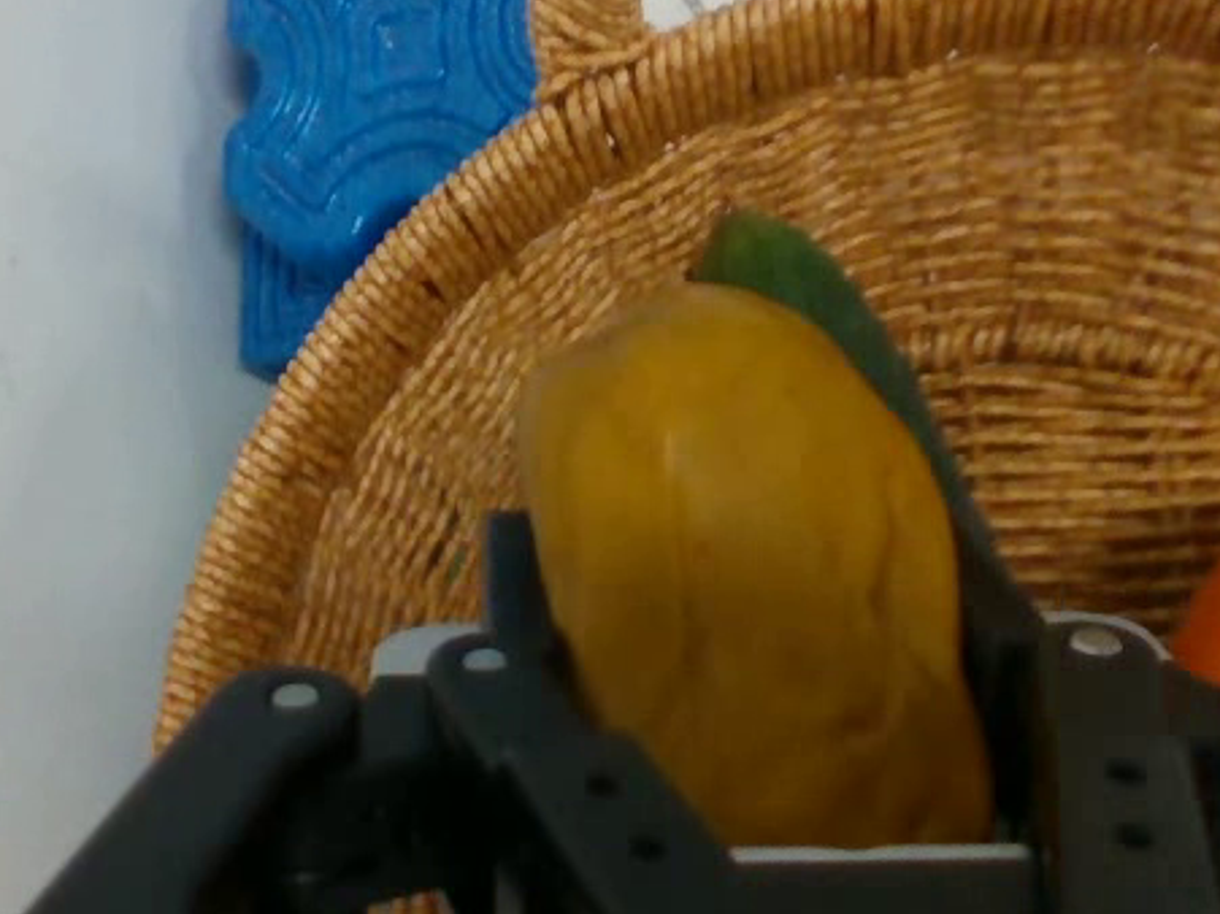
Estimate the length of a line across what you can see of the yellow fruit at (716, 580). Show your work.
Actual span ≈ 4.1 cm
Edge pixels: (553, 606), (951, 543)
Apparent span = √((951 - 553)² + (606 - 543)²) = 403 px
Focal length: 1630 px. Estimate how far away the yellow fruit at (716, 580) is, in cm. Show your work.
Distance = focal length × actual span / apparent span = 1630 × 4.1 / 403 = 16.6 cm
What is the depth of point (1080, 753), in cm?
12.0
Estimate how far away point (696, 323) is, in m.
0.180
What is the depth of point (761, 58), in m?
0.267
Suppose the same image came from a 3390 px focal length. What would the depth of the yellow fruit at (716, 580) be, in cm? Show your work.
Distance = focal length × actual span / apparent span = 3390 × 4.1 / 403 = 34.5 cm
